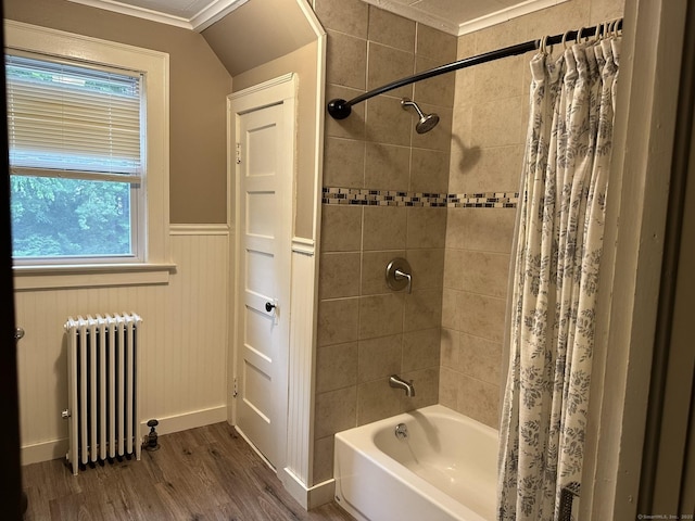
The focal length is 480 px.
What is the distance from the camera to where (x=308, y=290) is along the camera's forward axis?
2256 mm

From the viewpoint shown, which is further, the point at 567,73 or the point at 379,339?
the point at 379,339

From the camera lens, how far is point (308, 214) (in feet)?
7.39

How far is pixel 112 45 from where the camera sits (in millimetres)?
2555

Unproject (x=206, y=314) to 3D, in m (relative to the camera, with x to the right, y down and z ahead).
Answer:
(-0.89, 0.34, 3.02)

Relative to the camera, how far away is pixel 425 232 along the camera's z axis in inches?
102

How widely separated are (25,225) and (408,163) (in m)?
2.02

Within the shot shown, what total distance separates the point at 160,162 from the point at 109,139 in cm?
28

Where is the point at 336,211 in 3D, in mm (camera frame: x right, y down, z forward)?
(-54, -232, 2242)

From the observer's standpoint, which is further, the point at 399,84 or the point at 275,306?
the point at 275,306

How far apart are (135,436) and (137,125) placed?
1752 millimetres

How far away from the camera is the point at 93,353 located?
250cm

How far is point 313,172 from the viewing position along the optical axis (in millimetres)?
2211

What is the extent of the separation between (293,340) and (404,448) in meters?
0.84

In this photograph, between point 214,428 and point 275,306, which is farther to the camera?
point 214,428

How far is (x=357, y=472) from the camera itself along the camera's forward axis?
223cm

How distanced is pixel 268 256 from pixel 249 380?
82 centimetres

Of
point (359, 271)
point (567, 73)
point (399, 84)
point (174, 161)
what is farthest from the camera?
point (174, 161)

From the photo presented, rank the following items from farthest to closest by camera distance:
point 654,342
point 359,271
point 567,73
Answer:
1. point 359,271
2. point 567,73
3. point 654,342

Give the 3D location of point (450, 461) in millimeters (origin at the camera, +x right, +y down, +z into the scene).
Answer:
(555, 1090, 2586)

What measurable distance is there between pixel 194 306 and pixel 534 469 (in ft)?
7.07

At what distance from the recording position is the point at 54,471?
248 centimetres

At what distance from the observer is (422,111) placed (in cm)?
249
